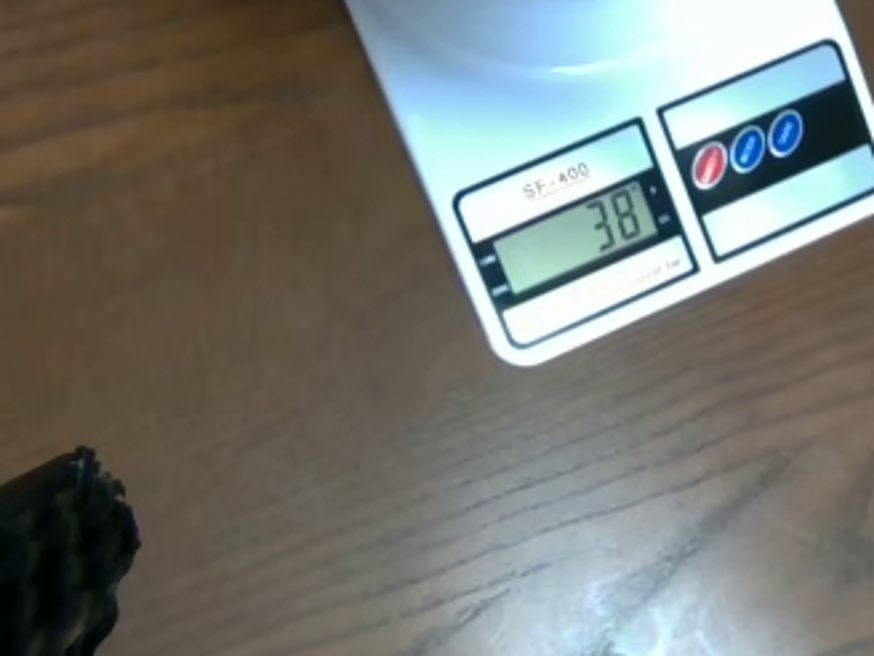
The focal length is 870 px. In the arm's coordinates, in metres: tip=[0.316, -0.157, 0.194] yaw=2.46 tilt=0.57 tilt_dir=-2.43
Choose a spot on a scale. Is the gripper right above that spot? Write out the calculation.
Scale: pixel (640, 121)
Where the gripper would land: (464, 369)
Error right in the image ≈ 0.055 m
Error up in the image ≈ 0.082 m
Image right, in the arm's axes = (cos(yaw), sin(yaw)) = (cos(2.46), sin(2.46)) = (-0.777, 0.630)
Image up, in the arm's axes = (-sin(yaw), cos(yaw)) = (-0.630, -0.777)
Move = error right × image right + error up × image up = 0.055 × (-0.777, 0.630) + 0.082 × (-0.630, -0.777) = (-0.094, -0.029) m
Target = tip + move = (0.316, -0.157) + (-0.094, -0.029) = (0.222, -0.186) m
Distance to move = √((-0.094)² + (-0.029)²) = 0.098 m
Lined up (within 0.02 m)? 0.098 ≥ 0.02, so no
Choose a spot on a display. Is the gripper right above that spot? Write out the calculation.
Display: pixel (598, 225)
Where the gripper would land: (464, 369)
Error right in the image ≈ 0.042 m
Error up in the image ≈ 0.048 m
Image right, in the arm's axes = (cos(yaw), sin(yaw)) = (cos(2.46), sin(2.46)) = (-0.777, 0.630)
Image up, in the arm's axes = (-sin(yaw), cos(yaw)) = (-0.630, -0.777)
Move = error right × image right + error up × image up = 0.042 × (-0.777, 0.630) + 0.048 × (-0.630, -0.777) = (-0.063, -0.011) m
Target = tip + move = (0.316, -0.157) + (-0.063, -0.011) = (0.253, -0.168) m
Distance to move = √((-0.063)² + (-0.011)²) = 0.064 m
Lined up (within 0.02 m)? 0.064 ≥ 0.02, so no
